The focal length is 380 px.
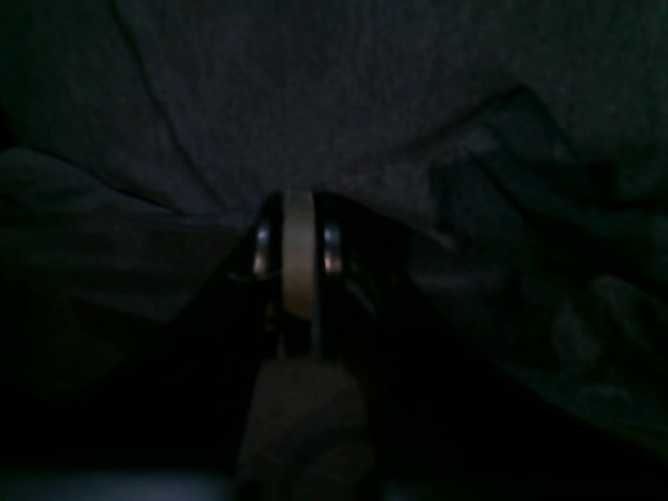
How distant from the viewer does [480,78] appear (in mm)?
123

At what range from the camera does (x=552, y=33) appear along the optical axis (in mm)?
112

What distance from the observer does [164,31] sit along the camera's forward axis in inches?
6.32

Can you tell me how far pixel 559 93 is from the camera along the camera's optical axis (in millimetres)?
115

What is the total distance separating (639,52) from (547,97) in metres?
0.02

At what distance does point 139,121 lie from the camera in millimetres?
192

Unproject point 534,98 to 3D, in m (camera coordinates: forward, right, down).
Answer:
(0.118, 0.060, -0.045)

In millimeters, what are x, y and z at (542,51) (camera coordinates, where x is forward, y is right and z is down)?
(114, 60, -57)

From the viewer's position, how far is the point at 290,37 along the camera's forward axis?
140 millimetres

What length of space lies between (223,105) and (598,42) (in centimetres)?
13.0

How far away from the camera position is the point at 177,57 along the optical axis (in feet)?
0.53

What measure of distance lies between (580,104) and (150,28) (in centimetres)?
16.9

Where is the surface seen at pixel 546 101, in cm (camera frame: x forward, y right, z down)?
(11.7, 6.2, -4.4)

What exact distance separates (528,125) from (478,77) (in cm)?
2.2

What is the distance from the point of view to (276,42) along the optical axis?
0.467 feet

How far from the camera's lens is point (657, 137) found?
107 millimetres
